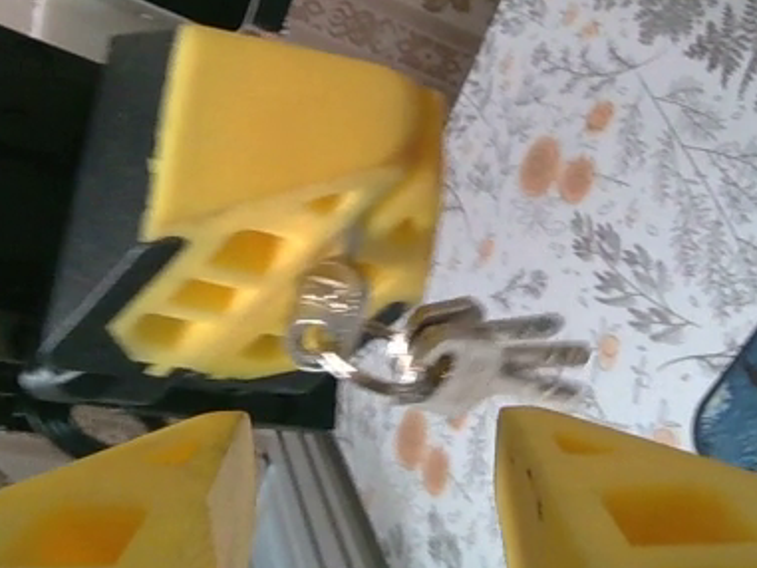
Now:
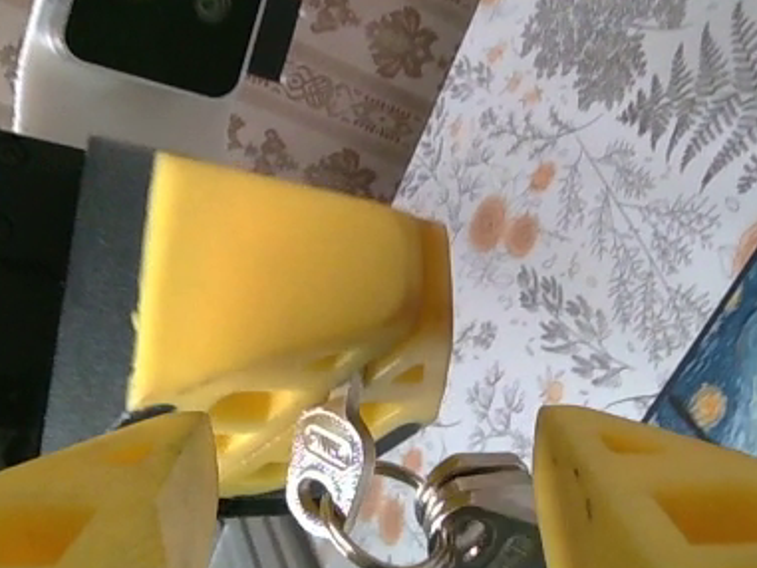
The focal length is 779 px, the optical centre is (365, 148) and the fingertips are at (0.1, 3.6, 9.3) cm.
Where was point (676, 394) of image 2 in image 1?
[752, 361]
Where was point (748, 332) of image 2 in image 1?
out of view
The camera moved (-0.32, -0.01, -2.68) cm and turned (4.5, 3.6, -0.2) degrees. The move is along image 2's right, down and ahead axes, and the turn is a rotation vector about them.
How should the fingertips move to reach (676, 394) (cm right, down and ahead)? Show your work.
Same point in image 1: (752, 361)
Lens distortion: small
Without the rotation = (752, 361) rotated by (-4.5, -3.6, 0.2) degrees = (701, 422)
Disparity in y = 422 − 394 = 28 px
Pixels from centre = 422 − 148 = 274 px
Depth = (focal length × move down − pixels from centre × move ahead) ÷ disparity = (779 × (-0.01) − 274 × (-2.68)) ÷ 28 = (-7.79 − (-734.32)) ÷ 28 = 726.53 ÷ 28 = 25.9 cm
Right of the camera = (x − centre x) × depth ÷ focal length = (676 − 365) × 25.9 ÷ 779 = 10.3 cm
Down from the camera = (y − centre y) × depth ÷ focal length = (394 − 148) × 25.9 ÷ 779 = 8.2 cm
Offset = (right, down, depth) − fingertips = (10.3, 8.2, 25.9) − (0.1, 3.6, 9.3) = (10.2, 4.6, 16.6) cm
Between the fingers? no
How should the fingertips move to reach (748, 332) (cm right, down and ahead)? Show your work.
Same point in image 1: out of view, so can't triangulate
Depth by eye ≈ 24.1 cm
Right of the camera ≈ 12.0 cm
Down from the camera ≈ 5.8 cm
Offset = (right, down, depth) − fingertips = (12.0, 5.8, 24.1) − (0.1, 3.6, 9.3) = (11.9, 2.2, 14.8) cm
Between the fingers? no
